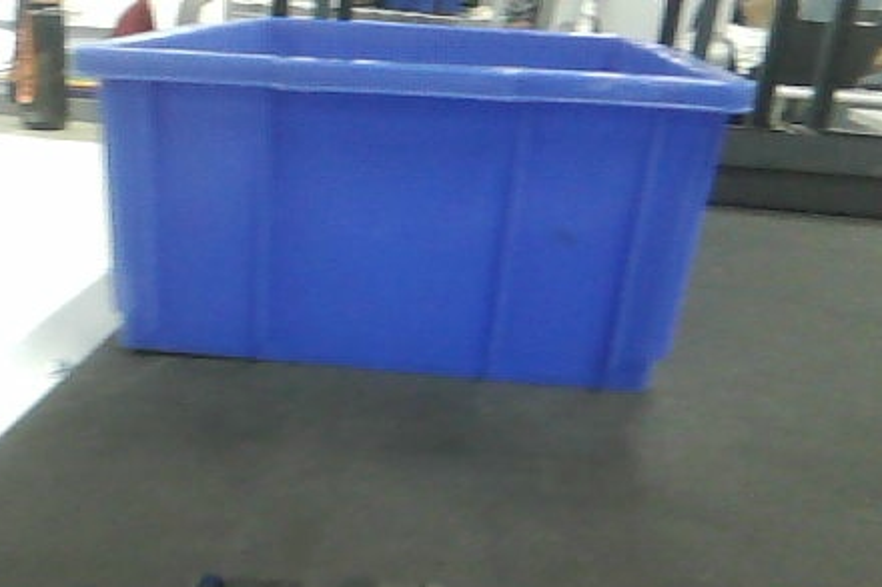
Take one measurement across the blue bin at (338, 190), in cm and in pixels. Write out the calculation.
Actual size ≈ 31.9 cm
Opposite edges: (109, 172), (701, 219)
Size in the image = √((701 − 109)² + (219 − 172)²) = 594 px
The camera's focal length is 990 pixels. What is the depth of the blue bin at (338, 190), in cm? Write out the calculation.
Depth = focal length × actual size / size in the image = 990 × 31.9 / 594 = 53.2 cm
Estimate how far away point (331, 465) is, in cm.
47.1
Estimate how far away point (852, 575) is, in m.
0.40
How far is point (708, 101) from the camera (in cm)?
49.0
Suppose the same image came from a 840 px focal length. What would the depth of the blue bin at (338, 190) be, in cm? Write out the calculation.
Depth = focal length × actual size / size in the image = 840 × 31.9 / 594 = 45.1 cm
